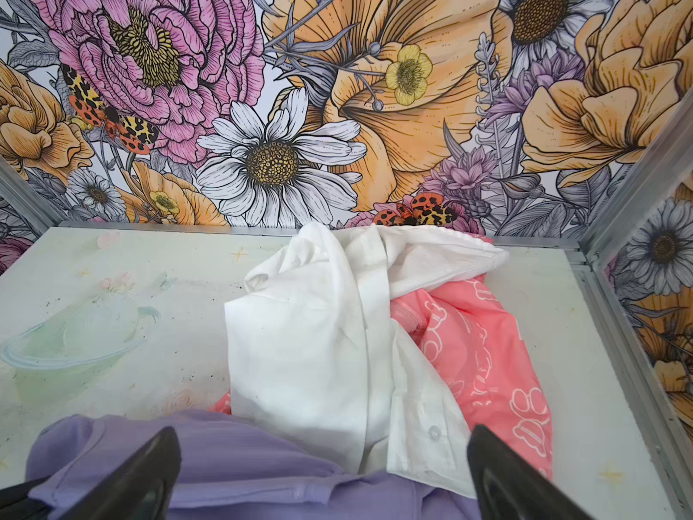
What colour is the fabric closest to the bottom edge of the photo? Purple
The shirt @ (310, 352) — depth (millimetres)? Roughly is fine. 268 mm
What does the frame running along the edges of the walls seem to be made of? Grey metal, perhaps aluminium
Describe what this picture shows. White, coral-pink and purple garments or cloths lie in a heap on a pale, faintly painted surface, in front of walls covered in a bold floral print, with dark gripper fingers at the bottom edge.
